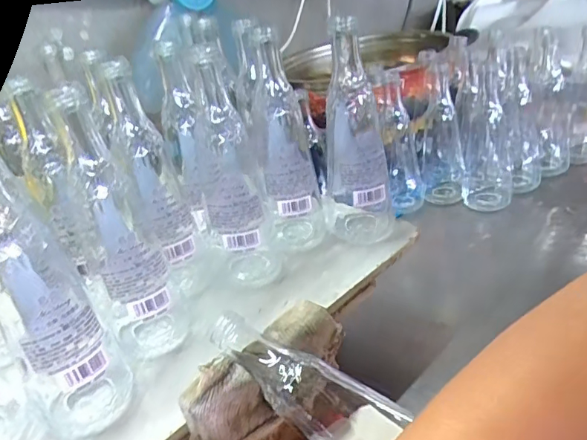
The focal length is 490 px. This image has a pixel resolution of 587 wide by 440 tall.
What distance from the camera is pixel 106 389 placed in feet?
1.198

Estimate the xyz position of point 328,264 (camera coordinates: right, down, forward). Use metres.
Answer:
(0.034, 0.043, 0.483)

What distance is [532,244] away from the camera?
0.662 metres

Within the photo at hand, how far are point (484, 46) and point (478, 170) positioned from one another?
338mm

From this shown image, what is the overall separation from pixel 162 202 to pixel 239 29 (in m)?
0.198

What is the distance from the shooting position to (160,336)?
16.26 inches

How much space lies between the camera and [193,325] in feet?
1.415

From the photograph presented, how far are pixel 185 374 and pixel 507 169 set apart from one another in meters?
0.587

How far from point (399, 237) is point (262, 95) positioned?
0.199 meters

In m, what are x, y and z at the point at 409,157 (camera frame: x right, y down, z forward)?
(0.189, -0.102, 0.800)

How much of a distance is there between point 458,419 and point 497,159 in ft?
2.128

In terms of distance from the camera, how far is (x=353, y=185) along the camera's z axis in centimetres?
47.2

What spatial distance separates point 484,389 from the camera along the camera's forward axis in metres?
0.211

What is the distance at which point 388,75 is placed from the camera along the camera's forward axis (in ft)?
2.352

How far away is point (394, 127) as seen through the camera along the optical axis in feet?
2.425

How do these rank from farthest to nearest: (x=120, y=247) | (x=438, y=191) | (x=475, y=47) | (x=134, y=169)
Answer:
1. (x=475, y=47)
2. (x=438, y=191)
3. (x=134, y=169)
4. (x=120, y=247)

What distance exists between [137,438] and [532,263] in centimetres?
52.7

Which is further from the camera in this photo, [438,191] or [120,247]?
[438,191]

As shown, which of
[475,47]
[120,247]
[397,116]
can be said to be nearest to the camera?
[120,247]

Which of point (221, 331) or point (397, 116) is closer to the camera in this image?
point (221, 331)

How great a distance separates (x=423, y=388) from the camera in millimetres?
485

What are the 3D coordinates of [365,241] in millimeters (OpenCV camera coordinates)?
(73, 22, 504)

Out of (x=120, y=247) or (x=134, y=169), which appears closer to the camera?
(x=120, y=247)
